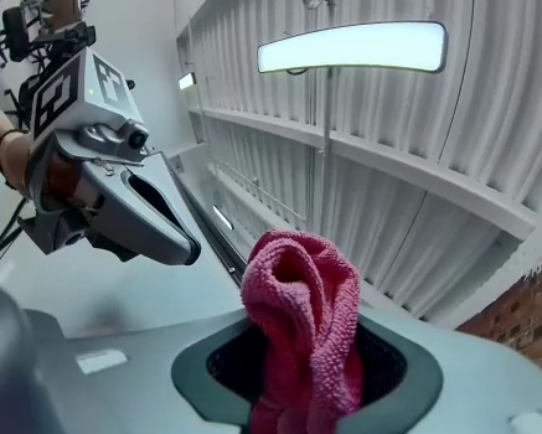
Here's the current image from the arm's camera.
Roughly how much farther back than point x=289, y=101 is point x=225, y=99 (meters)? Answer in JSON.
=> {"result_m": 1.09}
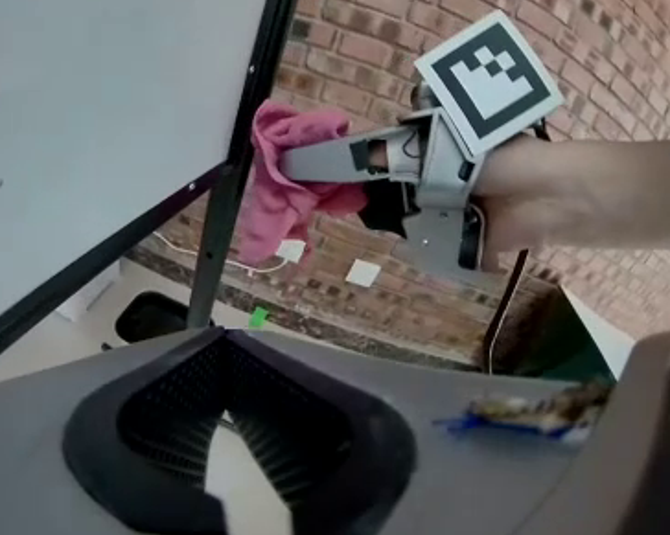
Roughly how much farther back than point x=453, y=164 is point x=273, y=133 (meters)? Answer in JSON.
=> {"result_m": 0.04}
